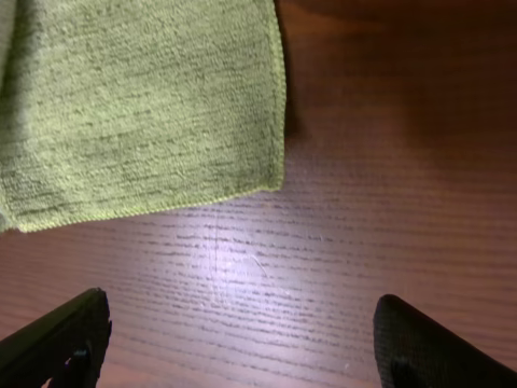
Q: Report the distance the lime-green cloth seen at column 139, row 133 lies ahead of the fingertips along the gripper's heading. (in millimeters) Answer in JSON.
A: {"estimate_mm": 82}
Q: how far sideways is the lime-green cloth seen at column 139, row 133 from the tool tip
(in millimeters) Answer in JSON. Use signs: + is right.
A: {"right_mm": -46}
